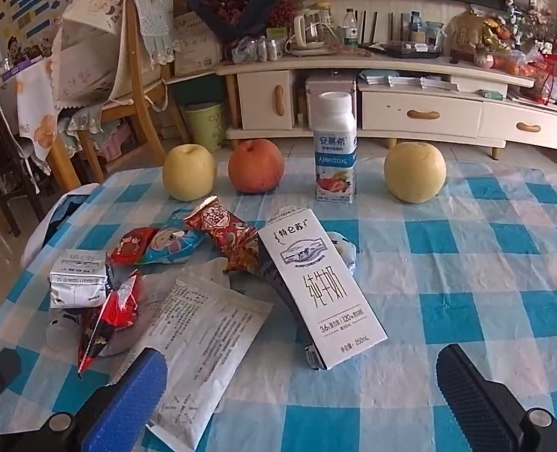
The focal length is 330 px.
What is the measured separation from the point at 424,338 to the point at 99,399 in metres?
0.26

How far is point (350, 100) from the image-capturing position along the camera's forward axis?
35.9 cm

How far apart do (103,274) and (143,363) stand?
196 mm

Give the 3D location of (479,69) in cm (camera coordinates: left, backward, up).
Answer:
(-86.0, -115.0, 72.1)

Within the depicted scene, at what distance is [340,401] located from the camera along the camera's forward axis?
0.22m

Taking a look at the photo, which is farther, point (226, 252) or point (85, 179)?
point (85, 179)

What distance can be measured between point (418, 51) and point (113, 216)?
1.39 m

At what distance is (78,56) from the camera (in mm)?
1175

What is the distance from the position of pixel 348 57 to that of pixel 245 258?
130.2cm

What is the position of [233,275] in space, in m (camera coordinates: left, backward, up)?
(0.047, -0.341, -0.051)

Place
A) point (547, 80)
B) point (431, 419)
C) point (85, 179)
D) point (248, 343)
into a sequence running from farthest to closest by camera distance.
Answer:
point (85, 179) > point (547, 80) > point (248, 343) > point (431, 419)

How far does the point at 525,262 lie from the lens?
0.30m

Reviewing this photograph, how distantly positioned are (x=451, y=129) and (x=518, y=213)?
115.5 centimetres

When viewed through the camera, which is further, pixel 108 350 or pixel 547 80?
pixel 547 80

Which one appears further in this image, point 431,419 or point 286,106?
point 286,106

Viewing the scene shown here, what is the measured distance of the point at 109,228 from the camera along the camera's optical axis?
1.492 feet

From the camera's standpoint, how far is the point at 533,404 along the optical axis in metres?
0.18

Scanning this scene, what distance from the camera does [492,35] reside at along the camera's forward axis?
1152 millimetres

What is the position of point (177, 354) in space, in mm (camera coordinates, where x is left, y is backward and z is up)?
(82, -241, -101)

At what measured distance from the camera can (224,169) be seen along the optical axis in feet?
1.77

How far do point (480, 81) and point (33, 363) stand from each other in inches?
67.27

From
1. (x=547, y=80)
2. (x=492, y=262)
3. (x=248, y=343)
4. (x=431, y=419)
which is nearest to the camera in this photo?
(x=431, y=419)

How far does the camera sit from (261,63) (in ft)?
4.42
